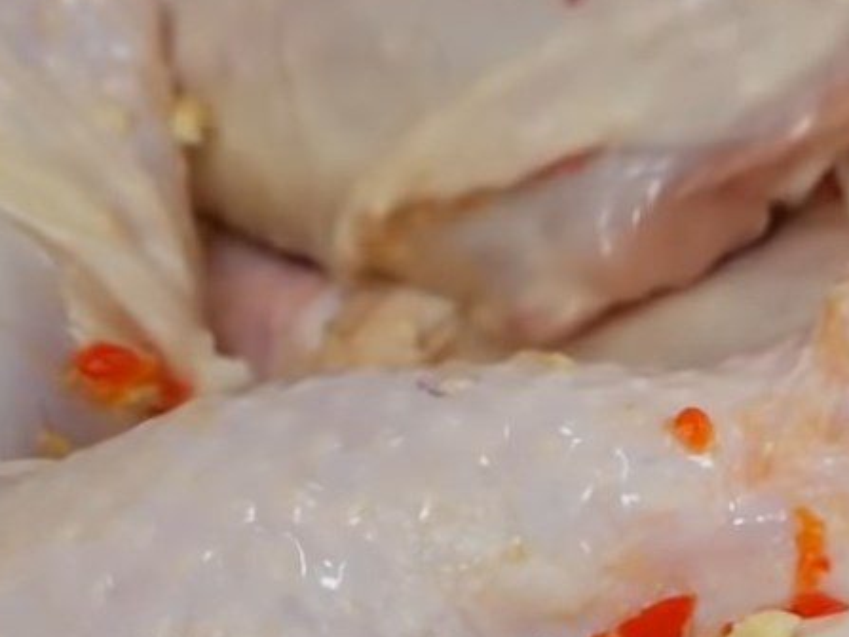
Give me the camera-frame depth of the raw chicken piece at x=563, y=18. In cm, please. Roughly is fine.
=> Its depth is about 36 centimetres.
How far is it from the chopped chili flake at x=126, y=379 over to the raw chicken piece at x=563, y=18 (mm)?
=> Roughly 58 millimetres.
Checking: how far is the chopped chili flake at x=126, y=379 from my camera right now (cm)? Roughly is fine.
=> The camera is 36 centimetres from the chopped chili flake at x=126, y=379.
